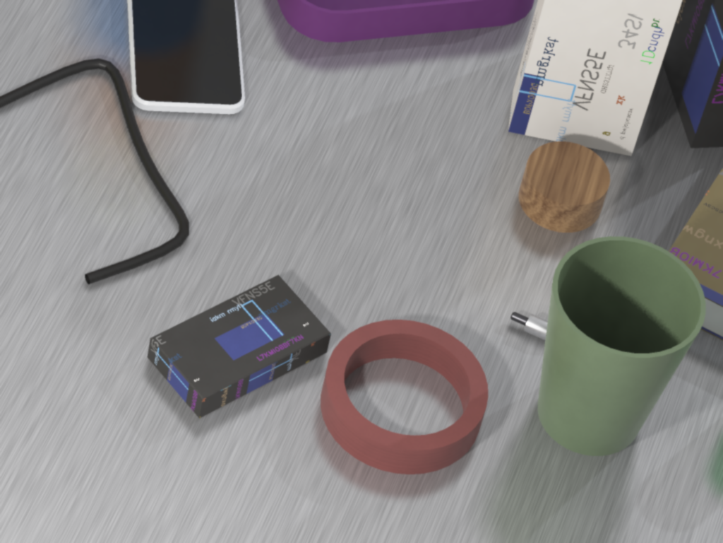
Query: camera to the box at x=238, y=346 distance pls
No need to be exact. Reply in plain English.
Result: In camera coordinates, the box at x=238, y=346 has a depth of 1.8 m.
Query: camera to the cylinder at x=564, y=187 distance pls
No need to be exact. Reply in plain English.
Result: In camera coordinates, the cylinder at x=564, y=187 has a depth of 1.9 m.
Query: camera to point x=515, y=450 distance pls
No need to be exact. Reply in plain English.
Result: In camera coordinates, point x=515, y=450 has a depth of 1.8 m.
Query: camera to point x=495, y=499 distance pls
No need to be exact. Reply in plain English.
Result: In camera coordinates, point x=495, y=499 has a depth of 1.8 m.
